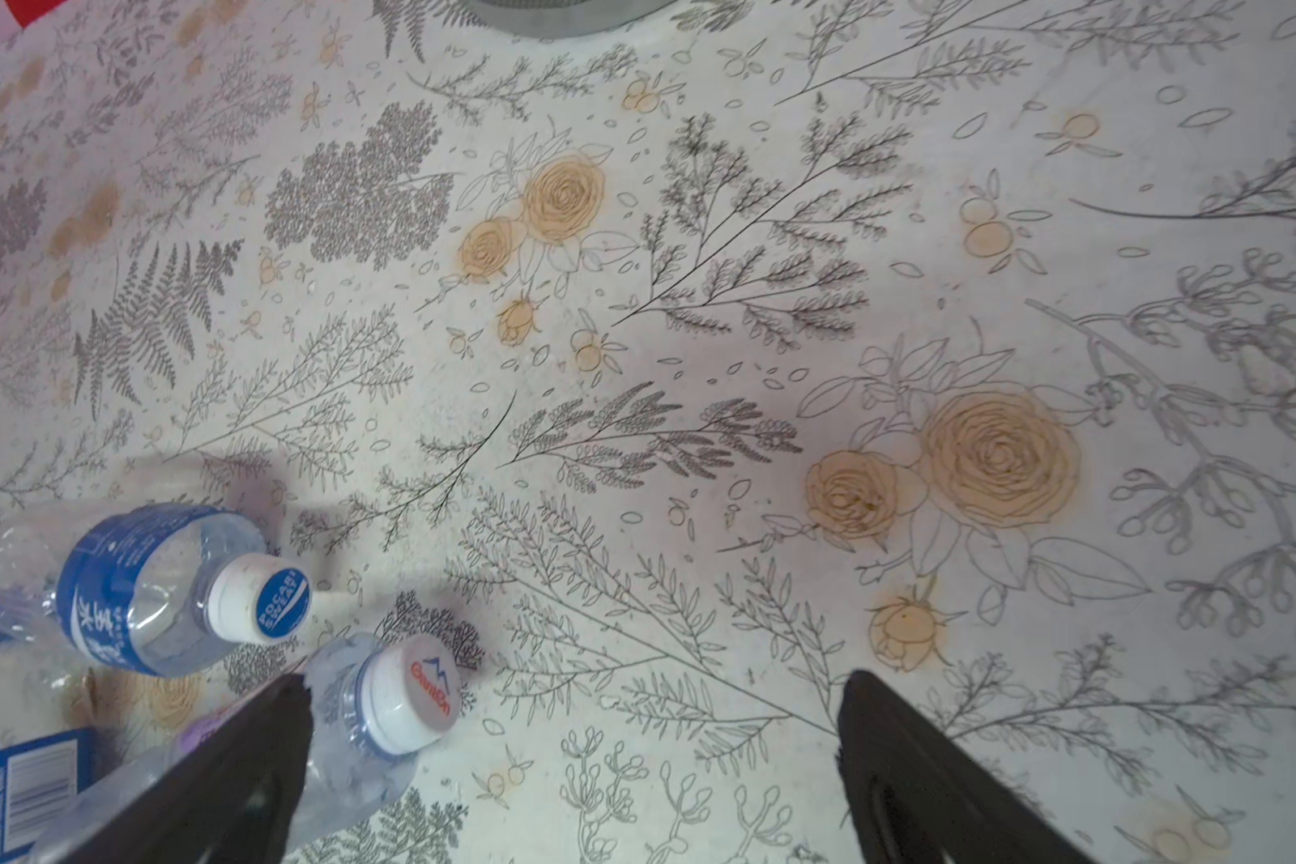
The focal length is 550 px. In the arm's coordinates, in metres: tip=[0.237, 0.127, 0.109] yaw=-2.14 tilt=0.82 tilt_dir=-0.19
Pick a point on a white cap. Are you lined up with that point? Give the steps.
White cap: pixel (409, 694)
Going straight down, the gripper lands at: (688, 644)
Offset right in the image: about -0.083 m
Offset up in the image: about -0.014 m
Image right, in the arm's axes = (cos(yaw), sin(yaw)) = (cos(-2.14), sin(-2.14)) = (-0.539, -0.842)
Image up, in the arm's axes = (-sin(yaw), cos(yaw)) = (0.842, -0.539)
Move = offset right * image right + offset up * image up = -0.083 * (-0.539, -0.842) + (-0.014) * (0.842, -0.539) = (0.033, 0.077) m
New position = tip + move = (0.237, 0.127) + (0.033, 0.077) = (0.270, 0.204) m
Distance to move = sqrt(0.033^2 + 0.077^2) = 0.084 m
Lined up (within 0.02 m)? 0.084 >= 0.02, so no
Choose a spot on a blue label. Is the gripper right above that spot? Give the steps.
Blue label: pixel (95, 589)
Going straight down, the gripper lands at: (688, 644)
Offset right in the image: about -0.213 m
Offset up in the image: about 0.014 m
Image right, in the arm's axes = (cos(yaw), sin(yaw)) = (cos(-2.14), sin(-2.14)) = (-0.539, -0.842)
Image up, in the arm's axes = (-sin(yaw), cos(yaw)) = (0.842, -0.539)
Move = offset right * image right + offset up * image up = -0.213 * (-0.539, -0.842) + 0.014 * (0.842, -0.539) = (0.127, 0.172) m
New position = tip + move = (0.237, 0.127) + (0.127, 0.172) = (0.364, 0.299) m
Distance to move = sqrt(0.127^2 + 0.172^2) = 0.214 m
Lined up (within 0.02 m)? 0.214 >= 0.02, so no
